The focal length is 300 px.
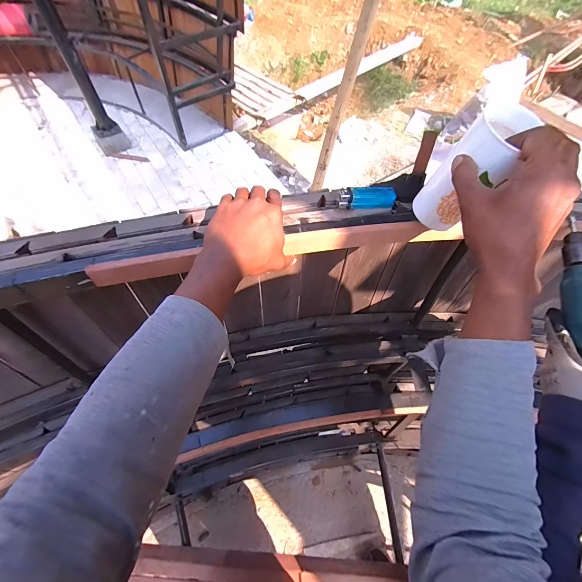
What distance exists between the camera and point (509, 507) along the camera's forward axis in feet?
0.792

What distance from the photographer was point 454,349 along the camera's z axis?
29.2cm

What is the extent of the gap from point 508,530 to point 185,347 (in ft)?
0.987

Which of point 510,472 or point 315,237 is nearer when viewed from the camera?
point 510,472

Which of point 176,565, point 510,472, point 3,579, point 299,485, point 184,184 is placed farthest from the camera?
point 184,184

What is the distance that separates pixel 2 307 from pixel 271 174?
212.5cm

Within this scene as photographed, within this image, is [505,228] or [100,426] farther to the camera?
[505,228]

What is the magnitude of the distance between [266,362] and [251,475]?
2.571 feet

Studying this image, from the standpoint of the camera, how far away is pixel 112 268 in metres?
0.349

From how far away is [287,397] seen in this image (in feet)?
2.750

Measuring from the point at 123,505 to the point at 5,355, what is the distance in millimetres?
453

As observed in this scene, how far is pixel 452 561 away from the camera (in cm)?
23.3

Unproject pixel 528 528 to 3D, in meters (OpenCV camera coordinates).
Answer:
(0.188, 0.188, 0.235)

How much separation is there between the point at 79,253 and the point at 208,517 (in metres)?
1.166

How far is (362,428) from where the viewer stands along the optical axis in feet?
3.416

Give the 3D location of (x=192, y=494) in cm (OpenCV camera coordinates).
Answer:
(-37.4, 77.5, 113.3)

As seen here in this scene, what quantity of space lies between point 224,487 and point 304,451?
13.42 inches

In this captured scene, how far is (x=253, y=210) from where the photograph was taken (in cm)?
36.1

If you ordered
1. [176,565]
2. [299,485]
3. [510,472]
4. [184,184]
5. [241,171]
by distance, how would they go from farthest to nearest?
[241,171], [184,184], [299,485], [176,565], [510,472]

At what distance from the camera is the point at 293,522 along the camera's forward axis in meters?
1.129

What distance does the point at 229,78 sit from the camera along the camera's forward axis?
2045mm

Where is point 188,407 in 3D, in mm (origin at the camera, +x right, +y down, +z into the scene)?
(-90, 102, 260)

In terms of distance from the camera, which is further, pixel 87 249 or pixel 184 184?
pixel 184 184
